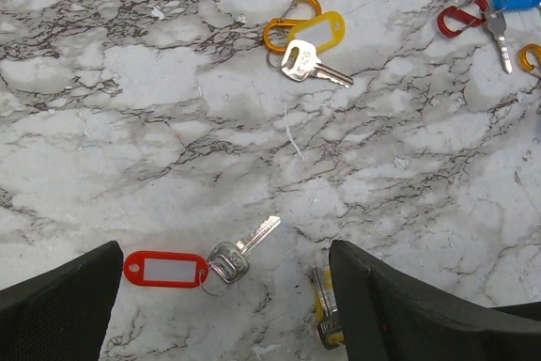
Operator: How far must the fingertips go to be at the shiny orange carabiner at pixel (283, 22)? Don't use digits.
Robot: Seventeen centimetres
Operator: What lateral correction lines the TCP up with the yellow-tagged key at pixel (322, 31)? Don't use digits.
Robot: Right six centimetres
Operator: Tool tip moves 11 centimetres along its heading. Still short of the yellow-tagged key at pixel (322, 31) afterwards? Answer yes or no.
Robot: Yes
